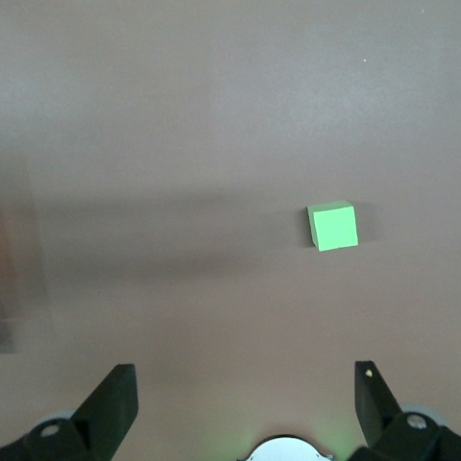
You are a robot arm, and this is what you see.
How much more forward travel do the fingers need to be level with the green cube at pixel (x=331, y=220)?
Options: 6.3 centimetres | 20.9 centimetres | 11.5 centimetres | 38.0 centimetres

38.0 centimetres

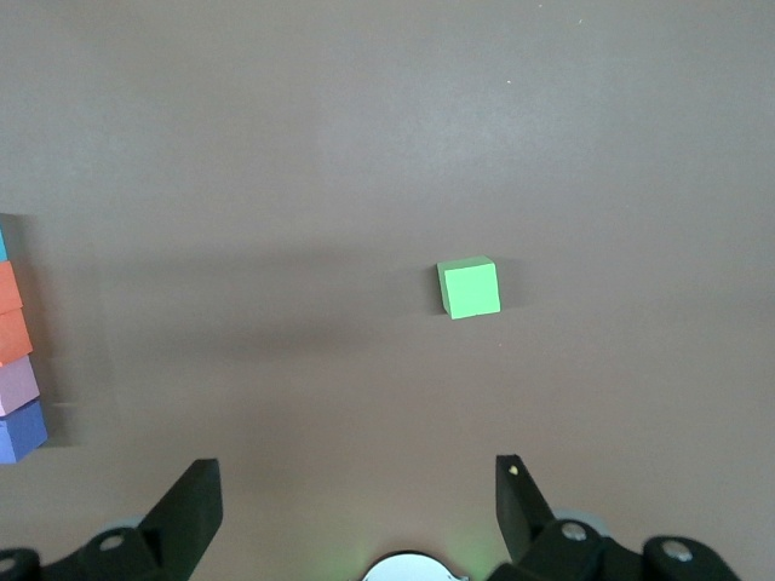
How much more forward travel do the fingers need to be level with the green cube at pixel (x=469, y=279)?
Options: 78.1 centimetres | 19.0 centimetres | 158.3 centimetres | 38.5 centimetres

38.5 centimetres

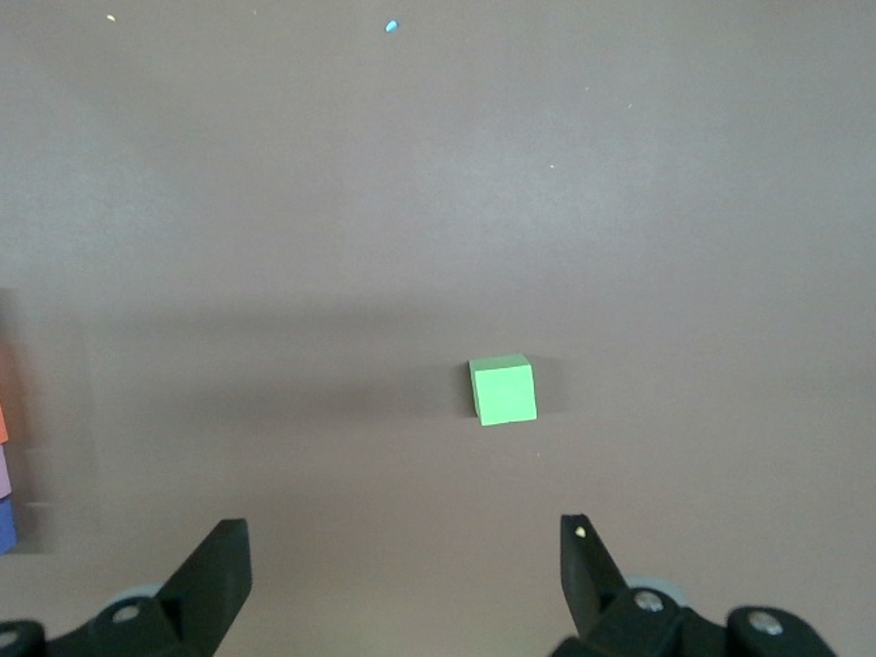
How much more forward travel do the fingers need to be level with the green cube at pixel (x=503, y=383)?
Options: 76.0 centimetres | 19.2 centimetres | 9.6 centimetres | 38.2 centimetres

38.2 centimetres

